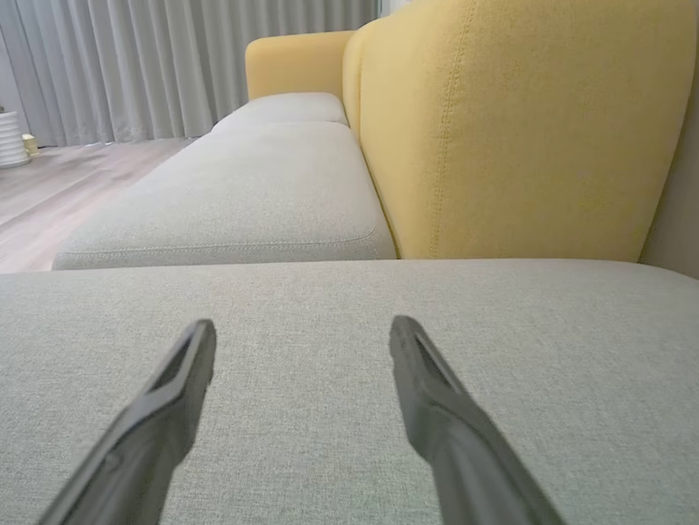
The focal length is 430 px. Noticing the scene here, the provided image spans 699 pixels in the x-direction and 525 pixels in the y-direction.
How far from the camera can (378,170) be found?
3.123 ft

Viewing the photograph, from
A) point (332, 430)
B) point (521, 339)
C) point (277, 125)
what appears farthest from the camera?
point (277, 125)

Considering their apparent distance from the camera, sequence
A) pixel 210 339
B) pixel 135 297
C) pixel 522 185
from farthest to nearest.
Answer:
pixel 522 185 → pixel 135 297 → pixel 210 339

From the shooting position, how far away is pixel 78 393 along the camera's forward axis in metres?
0.271

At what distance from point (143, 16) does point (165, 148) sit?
105.1cm

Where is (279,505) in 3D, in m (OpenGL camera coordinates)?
(-0.035, -0.124, -0.208)

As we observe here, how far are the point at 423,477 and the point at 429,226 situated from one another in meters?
0.432

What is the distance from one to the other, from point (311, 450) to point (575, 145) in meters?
0.483

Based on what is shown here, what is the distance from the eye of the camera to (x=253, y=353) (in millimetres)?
311

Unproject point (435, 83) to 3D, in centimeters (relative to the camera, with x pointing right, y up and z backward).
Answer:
(10.1, 21.6, -55.6)

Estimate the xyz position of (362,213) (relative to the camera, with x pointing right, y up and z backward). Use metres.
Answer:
(0.019, 0.080, -0.729)

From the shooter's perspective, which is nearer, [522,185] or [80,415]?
[80,415]

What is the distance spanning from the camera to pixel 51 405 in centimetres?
26.0

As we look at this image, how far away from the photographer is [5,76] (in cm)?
324.5

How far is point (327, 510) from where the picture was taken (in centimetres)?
20.7

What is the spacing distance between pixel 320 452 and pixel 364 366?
0.260ft

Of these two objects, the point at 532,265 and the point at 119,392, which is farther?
the point at 532,265

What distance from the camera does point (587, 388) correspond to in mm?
292

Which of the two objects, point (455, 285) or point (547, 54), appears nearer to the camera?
point (455, 285)

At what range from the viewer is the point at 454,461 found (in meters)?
0.073

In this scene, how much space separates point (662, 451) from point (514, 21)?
0.443 meters

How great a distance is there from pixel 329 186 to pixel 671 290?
0.536 metres

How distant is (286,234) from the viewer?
2.146 ft
